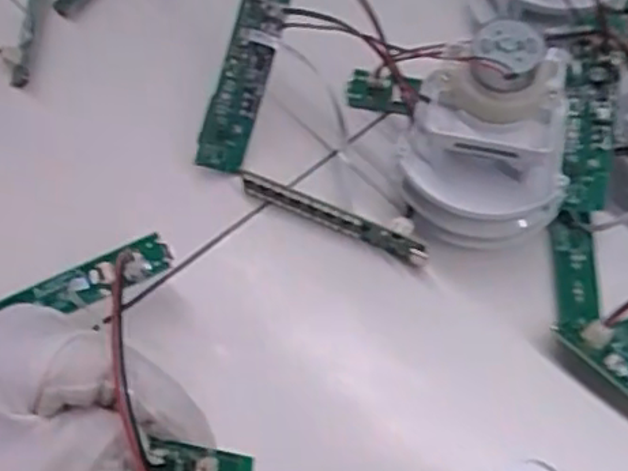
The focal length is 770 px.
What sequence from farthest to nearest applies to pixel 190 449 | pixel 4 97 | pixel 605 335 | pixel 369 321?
pixel 4 97, pixel 369 321, pixel 605 335, pixel 190 449

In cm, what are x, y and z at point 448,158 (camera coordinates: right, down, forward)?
(5.1, -2.9, 28.8)

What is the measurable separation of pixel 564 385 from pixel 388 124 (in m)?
0.134

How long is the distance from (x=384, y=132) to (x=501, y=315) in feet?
0.321

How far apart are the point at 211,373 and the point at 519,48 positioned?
178 millimetres

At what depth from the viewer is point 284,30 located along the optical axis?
1.020ft

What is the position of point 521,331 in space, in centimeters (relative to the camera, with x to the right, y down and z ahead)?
(8.0, 3.7, 29.6)

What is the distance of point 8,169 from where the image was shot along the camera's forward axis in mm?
386

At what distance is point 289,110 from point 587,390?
0.558 feet

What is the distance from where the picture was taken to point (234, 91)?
0.322 meters

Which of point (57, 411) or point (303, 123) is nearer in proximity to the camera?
point (57, 411)

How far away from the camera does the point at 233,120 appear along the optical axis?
323mm

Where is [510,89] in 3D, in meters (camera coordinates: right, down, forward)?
(0.066, -0.049, 0.257)

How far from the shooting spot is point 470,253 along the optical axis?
0.990 ft

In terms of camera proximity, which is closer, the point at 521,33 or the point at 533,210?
the point at 521,33

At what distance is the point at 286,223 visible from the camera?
0.320 m

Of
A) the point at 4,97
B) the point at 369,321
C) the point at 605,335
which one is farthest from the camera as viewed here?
the point at 4,97

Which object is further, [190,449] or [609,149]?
[609,149]

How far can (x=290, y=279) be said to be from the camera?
12.62 inches

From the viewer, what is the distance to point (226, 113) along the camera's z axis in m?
0.322

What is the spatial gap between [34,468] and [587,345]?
190mm

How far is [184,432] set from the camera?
23.2 centimetres
